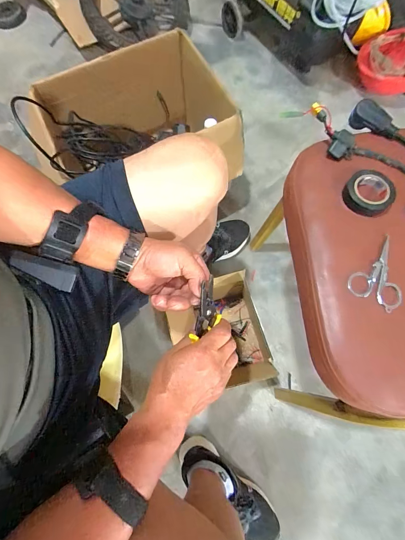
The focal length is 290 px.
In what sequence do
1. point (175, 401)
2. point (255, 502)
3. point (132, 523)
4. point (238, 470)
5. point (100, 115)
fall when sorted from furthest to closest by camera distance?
1. point (100, 115)
2. point (238, 470)
3. point (255, 502)
4. point (175, 401)
5. point (132, 523)

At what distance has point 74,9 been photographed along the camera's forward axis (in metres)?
1.014

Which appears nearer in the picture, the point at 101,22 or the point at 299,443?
the point at 299,443

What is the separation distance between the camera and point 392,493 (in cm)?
65.3

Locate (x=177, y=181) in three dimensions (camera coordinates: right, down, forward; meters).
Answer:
(-0.032, -0.114, 0.369)

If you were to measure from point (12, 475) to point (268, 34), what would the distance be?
1.308 m

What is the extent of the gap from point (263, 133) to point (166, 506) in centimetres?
97.2

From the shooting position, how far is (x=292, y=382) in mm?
725

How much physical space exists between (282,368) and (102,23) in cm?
127.5

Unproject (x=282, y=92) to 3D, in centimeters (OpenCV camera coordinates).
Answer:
(26.9, -59.8, 97.2)

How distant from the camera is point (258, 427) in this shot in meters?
0.693

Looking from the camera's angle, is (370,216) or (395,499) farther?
(395,499)

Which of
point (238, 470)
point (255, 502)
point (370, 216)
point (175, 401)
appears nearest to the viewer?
point (175, 401)

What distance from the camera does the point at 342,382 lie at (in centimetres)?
33.3

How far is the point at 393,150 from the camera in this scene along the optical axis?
40.7 cm

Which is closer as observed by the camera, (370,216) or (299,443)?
(370,216)

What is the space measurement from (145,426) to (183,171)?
298mm

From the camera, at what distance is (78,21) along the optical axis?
1.015m

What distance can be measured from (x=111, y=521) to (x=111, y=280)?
0.290 meters

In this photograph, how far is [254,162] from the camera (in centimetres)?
89.9

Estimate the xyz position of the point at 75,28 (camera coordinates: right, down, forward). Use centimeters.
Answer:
(-45.5, -86.3, 101.4)

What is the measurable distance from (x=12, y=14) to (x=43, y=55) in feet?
0.896

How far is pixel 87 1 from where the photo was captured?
3.327ft
